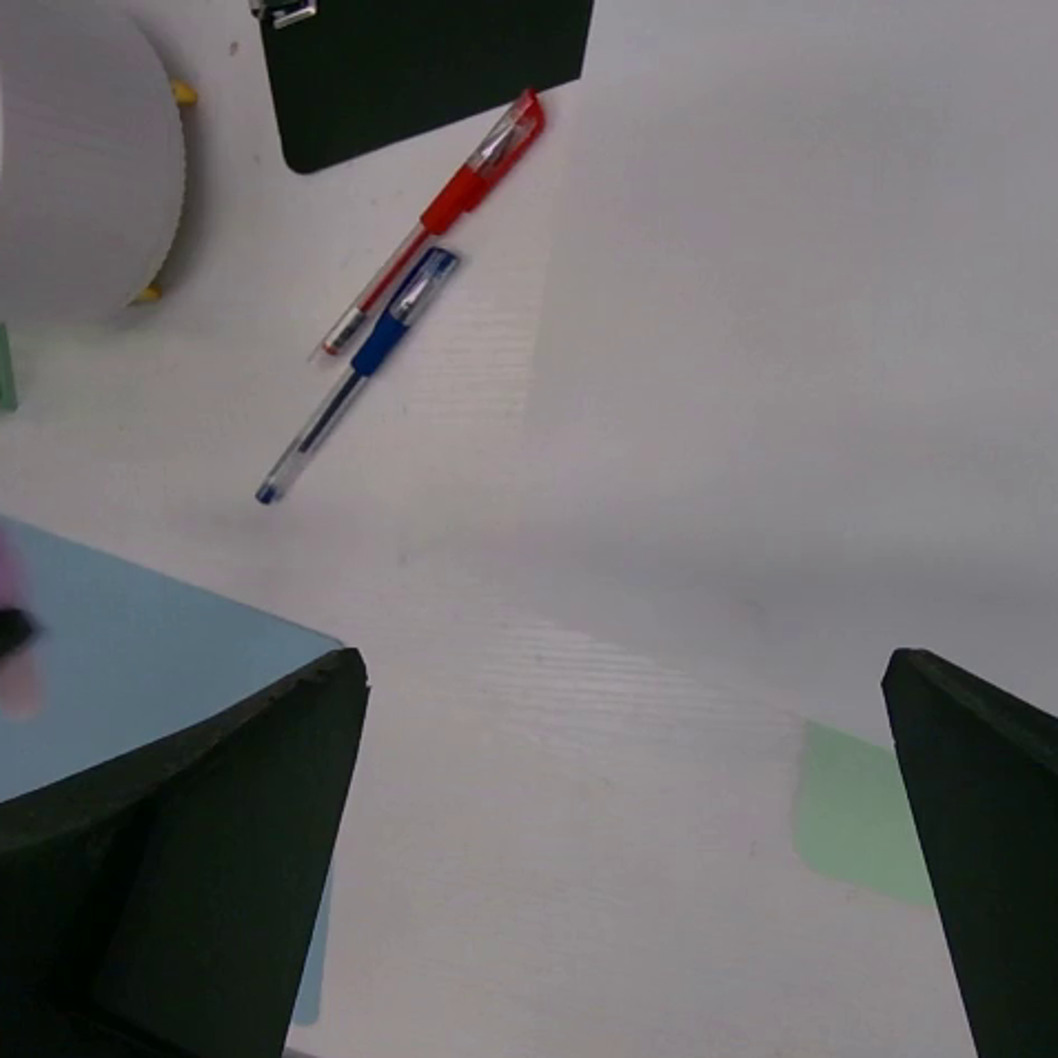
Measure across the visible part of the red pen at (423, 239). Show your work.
True size ≈ 13.6 cm
Opposite edges: (327, 354), (541, 102)
Size in the image = sqrt((541 - 327)^2 + (354 - 102)^2) = 331 px
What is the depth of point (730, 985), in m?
0.35
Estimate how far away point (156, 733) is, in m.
0.46
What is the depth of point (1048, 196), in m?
0.26
